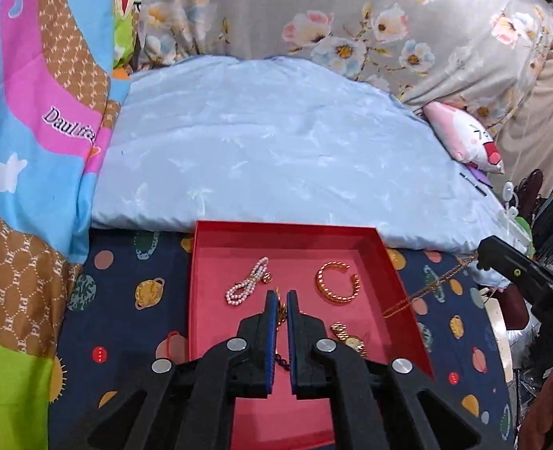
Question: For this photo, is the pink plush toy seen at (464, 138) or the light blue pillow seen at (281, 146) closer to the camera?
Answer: the light blue pillow

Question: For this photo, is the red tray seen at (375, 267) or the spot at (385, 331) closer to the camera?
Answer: the spot at (385, 331)

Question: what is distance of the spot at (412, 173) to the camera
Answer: 51.7 cm

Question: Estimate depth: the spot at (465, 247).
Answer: 40.0 cm

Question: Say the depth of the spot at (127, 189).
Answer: 28.4 cm

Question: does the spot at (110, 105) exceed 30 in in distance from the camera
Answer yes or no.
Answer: no

